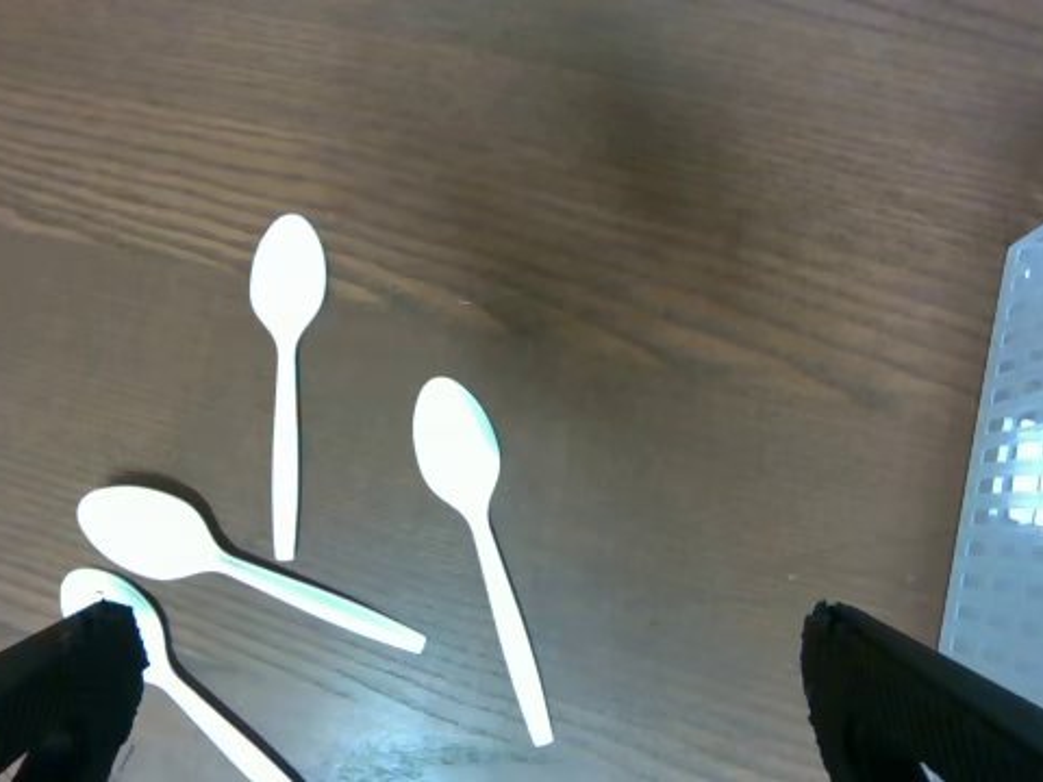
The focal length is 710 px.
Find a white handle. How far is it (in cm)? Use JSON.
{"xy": [316, 600], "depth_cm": 32.3}
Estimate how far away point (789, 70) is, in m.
0.351
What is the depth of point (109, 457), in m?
0.340
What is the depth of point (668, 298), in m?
0.336
